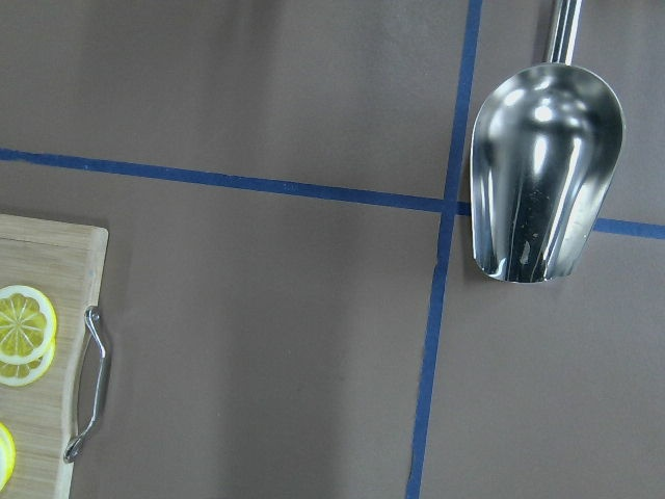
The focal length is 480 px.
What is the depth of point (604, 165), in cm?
32.3
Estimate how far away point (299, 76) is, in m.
0.378
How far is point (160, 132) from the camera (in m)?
0.385
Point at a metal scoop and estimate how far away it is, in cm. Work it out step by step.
Pixel: (546, 171)
Edge pixels: (475, 120), (616, 164)
Size in the image = √((616 − 475)² + (164 − 120)²) = 148 px
Actual size ≈ 9.8 cm
Depth = focal length × actual size ÷ size in the image = 480 × 9.8 ÷ 148 = 31.8 cm
